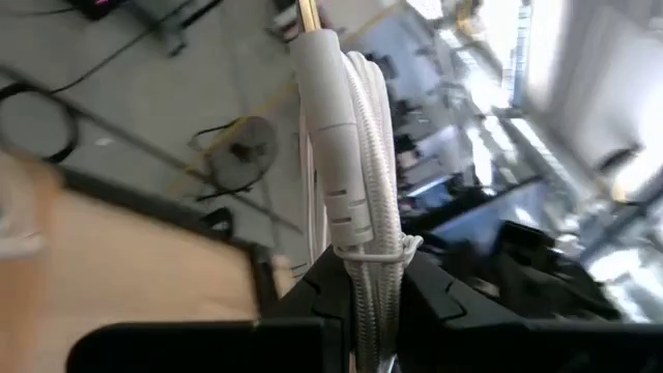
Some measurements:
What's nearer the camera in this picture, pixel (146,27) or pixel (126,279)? pixel (126,279)
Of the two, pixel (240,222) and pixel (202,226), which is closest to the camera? pixel (202,226)
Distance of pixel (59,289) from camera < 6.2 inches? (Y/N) N
